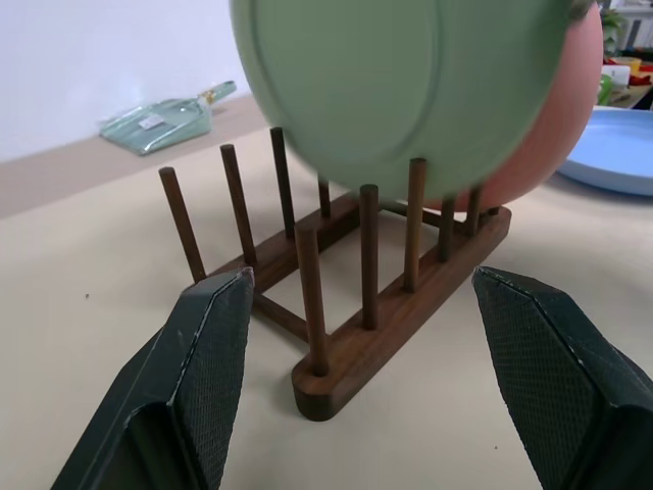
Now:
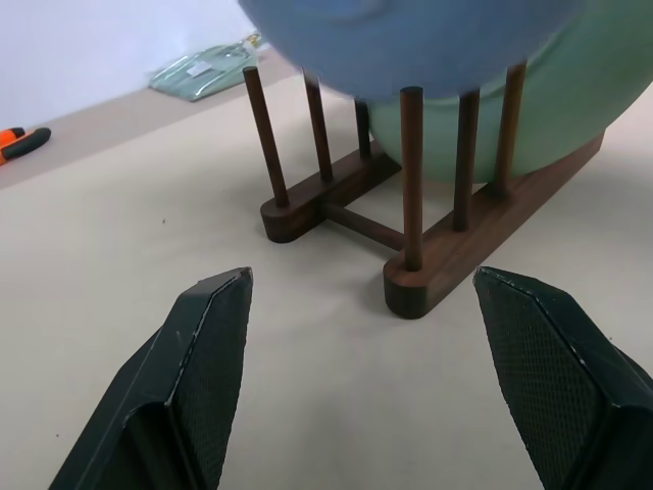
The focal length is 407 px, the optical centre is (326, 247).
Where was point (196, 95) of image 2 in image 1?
[145, 149]
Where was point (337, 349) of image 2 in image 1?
[238, 457]
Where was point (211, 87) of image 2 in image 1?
[161, 142]
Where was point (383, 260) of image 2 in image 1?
[297, 356]
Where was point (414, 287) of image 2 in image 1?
[319, 395]
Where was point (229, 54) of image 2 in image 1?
[183, 109]
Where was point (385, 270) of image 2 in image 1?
[293, 373]
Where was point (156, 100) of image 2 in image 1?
[105, 151]
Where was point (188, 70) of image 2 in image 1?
[140, 122]
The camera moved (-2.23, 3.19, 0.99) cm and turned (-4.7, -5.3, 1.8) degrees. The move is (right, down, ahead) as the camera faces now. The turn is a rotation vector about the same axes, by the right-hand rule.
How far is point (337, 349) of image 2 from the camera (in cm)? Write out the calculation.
In image 1: (238, 457)
Lens distortion: small
Corrected for the turn = (238, 457) rotated by (4.7, 5.3, -1.8) degrees = (285, 416)
Disparity in y = 416 - 349 = 67 px
Pixels from centre = 416 - 247 = 169 px
Depth = (focal length · move down - pixels from centre · move ahead) / disparity = (407 · 3.19 - 169 · 0.99) / 67 = (1298.33 - 167.31) / 67 = 1131.02 / 67 = 16.9 cm
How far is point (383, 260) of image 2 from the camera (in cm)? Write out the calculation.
In image 1: (297, 356)
Lens distortion: small
Corrected for the turn = (297, 356) rotated by (4.7, 5.3, -1.8) degrees = (338, 321)
Disparity in y = 321 - 260 = 61 px
Pixels from centre = 321 - 247 = 74 px
Depth = (focal length · move down - pixels from centre · move ahead) / disparity = (407 · 3.19 - 74 · 0.99) / 61 = (1298.33 - 73.26) / 61 = 1225.07 / 61 = 20.1 cm
